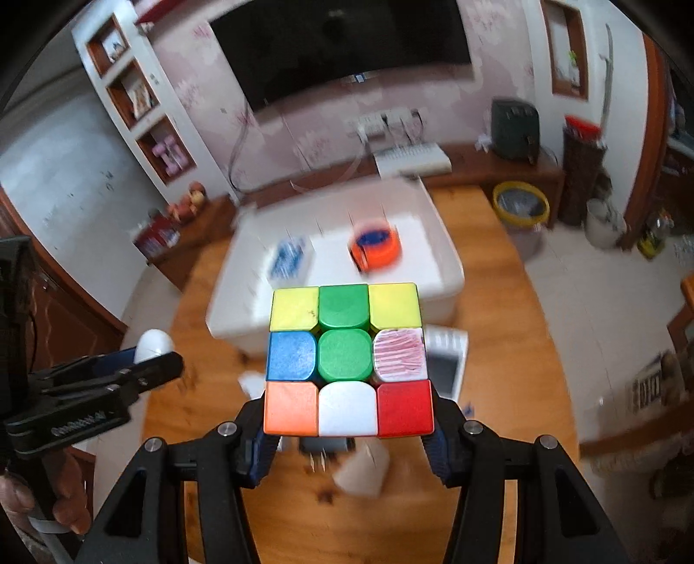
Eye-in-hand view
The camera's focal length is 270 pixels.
Prompt: How do I get the black plug at (325,447) to the location of the beige case at (362,475)? Answer in camera directions: left/right, up/down, forward/back. I need it in centimetres. A rough figure will do.
Response: right 4, down 2, back 3

Prompt: To place the earbud case at (152,345) at the black plug, which direction across the image would it travel, left or right?
Response: right

Prompt: The earbud case at (152,345): which way does the colourful puzzle cube at (347,360) have to move to get there, right or left?
Response: left

Prompt: Looking at the black plug, would the colourful puzzle cube at (347,360) have to come closer to the camera or go farther from it to end up there?
Response: farther

